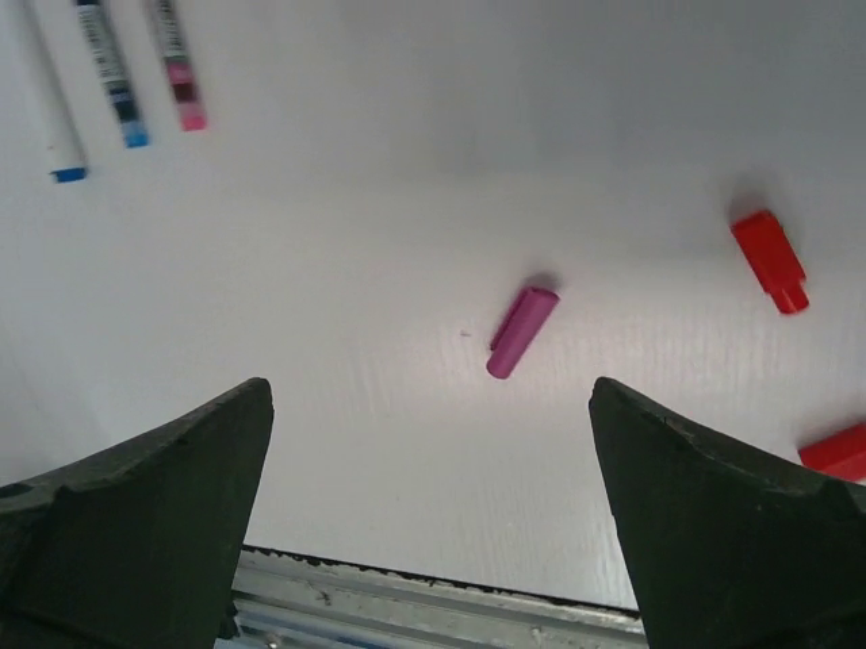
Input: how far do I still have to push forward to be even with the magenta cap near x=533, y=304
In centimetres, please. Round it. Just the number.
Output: 5
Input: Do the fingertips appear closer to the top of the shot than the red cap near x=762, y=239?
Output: no
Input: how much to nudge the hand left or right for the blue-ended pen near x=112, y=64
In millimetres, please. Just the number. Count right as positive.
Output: -140
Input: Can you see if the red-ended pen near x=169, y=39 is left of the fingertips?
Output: yes
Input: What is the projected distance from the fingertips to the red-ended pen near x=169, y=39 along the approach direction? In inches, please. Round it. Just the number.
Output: 6
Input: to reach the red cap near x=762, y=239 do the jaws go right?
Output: yes
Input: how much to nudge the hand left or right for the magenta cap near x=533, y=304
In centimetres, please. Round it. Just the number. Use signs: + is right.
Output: +4
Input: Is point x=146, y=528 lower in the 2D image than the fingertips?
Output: yes
